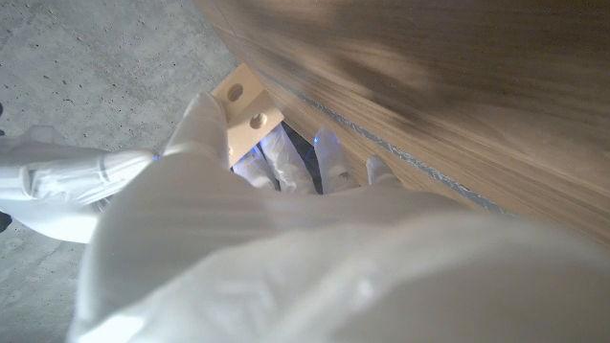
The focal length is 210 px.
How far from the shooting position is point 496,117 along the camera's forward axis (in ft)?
0.43

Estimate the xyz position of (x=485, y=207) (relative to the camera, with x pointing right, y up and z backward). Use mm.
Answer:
(167, -31, -201)

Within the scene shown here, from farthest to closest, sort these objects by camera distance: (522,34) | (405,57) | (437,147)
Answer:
(437,147) > (405,57) > (522,34)

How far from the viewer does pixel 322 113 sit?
38.6 centimetres

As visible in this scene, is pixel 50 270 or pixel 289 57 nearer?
pixel 289 57

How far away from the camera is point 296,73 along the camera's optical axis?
13.62 inches

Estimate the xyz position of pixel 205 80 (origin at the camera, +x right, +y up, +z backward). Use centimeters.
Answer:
(-34.0, 28.3, -72.7)

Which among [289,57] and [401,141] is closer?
[401,141]

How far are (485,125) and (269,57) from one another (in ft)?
1.19

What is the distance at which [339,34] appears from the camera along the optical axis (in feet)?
0.64

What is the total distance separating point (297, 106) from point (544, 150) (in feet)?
1.37

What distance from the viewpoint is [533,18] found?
0.09m

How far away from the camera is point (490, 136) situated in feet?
0.47

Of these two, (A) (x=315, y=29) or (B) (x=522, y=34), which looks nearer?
(B) (x=522, y=34)

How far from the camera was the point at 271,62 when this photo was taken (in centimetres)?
41.7

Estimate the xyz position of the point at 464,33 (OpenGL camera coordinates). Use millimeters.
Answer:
(82, 65, -113)

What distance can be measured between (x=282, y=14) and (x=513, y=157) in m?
0.25

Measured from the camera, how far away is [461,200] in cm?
22.4

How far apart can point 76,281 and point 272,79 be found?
3.491 feet

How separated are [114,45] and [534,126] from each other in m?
0.83

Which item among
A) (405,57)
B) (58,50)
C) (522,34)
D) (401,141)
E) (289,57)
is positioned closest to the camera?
(522,34)

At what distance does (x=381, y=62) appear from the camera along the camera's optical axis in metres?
0.18

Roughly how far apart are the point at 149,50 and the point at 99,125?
256mm
